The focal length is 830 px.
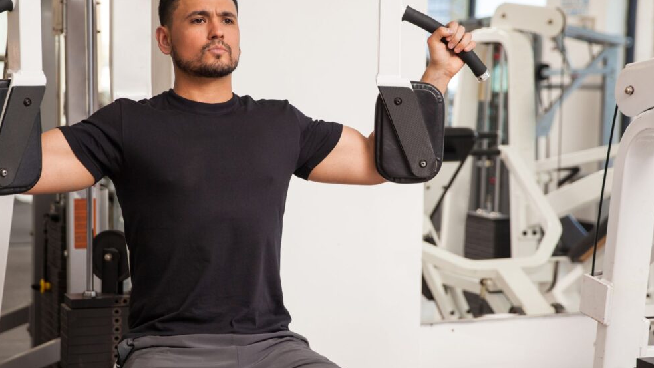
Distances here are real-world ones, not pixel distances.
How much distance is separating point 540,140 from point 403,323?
17.1ft

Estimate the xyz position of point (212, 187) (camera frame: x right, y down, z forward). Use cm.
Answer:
(-22, 1, 157)

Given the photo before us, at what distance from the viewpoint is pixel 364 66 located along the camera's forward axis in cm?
239

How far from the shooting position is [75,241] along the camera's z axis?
2483 mm

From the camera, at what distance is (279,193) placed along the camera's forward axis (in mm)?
1648

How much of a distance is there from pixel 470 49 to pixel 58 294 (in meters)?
1.73

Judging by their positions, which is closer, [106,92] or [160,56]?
[160,56]

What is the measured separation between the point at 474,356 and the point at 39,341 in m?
1.63

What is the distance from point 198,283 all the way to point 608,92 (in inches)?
193

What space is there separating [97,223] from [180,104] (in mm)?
1036

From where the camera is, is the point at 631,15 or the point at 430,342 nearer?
the point at 430,342

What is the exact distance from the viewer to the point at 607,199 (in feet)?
15.1

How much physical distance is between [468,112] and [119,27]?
269 centimetres

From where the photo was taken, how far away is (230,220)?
1.57 metres

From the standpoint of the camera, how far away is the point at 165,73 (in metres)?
2.18

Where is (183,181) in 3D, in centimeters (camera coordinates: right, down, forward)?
(-27, -1, 155)

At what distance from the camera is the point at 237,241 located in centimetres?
158

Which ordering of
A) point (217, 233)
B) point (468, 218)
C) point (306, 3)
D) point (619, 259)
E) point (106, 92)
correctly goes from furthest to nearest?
point (106, 92)
point (468, 218)
point (306, 3)
point (619, 259)
point (217, 233)

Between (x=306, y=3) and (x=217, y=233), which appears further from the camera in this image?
(x=306, y=3)

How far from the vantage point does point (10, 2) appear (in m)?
1.35

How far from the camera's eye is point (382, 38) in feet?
5.10

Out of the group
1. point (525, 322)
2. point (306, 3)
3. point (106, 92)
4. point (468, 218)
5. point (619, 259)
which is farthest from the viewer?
point (106, 92)

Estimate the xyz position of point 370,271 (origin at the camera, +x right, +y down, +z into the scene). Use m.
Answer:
(0.13, 0.26, 2.46)
